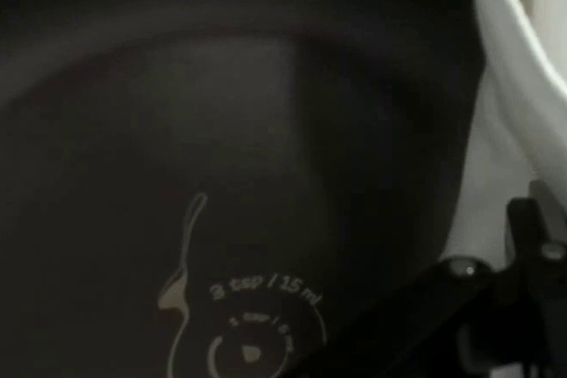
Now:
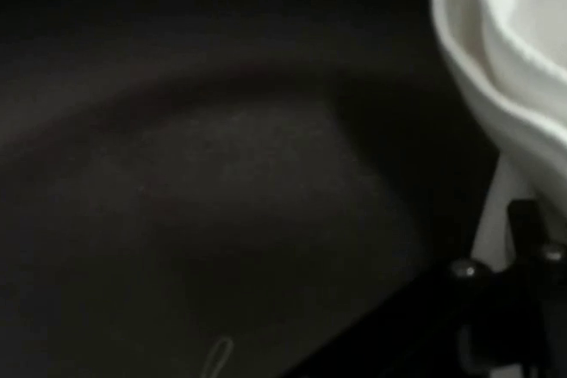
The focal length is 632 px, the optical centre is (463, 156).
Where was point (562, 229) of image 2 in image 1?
on the gripper
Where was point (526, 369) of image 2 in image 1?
on the gripper
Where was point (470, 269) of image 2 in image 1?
on the gripper
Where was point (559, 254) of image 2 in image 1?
on the gripper
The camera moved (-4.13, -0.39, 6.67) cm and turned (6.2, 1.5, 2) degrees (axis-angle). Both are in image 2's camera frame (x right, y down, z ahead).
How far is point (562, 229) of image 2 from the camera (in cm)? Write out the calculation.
In image 1: it moves with the camera, so can't triangulate
Depth ≈ 14.2 cm
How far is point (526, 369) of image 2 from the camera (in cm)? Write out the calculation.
In image 1: it moves with the camera, so can't triangulate
Depth ≈ 12.4 cm
